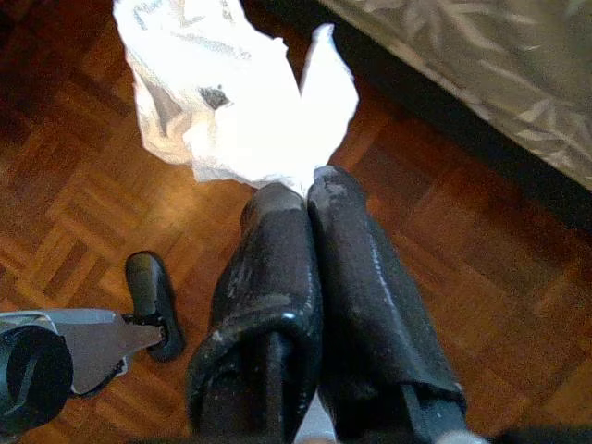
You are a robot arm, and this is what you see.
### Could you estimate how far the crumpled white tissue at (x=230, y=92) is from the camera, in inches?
3.9 inches

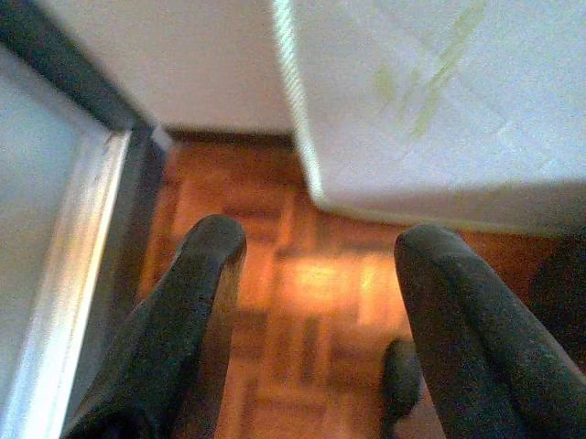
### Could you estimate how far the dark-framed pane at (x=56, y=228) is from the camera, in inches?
25.8 inches

